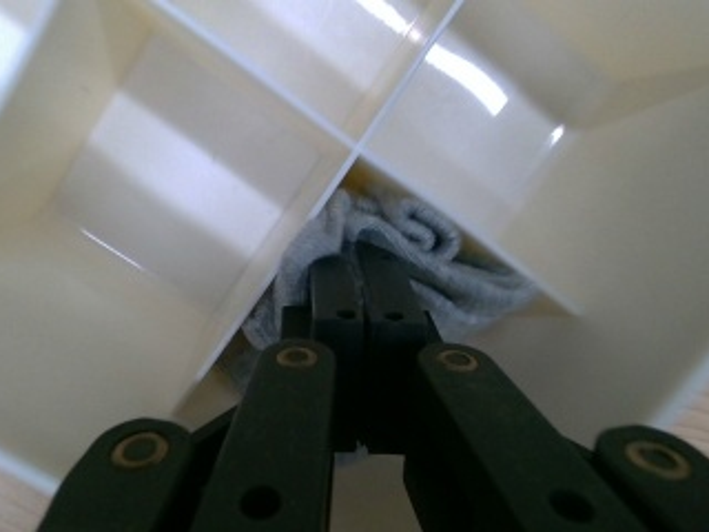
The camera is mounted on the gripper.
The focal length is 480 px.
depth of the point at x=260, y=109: 5.1 in
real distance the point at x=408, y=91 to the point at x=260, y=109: 1.6 in
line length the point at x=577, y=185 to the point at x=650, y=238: 1.4 in
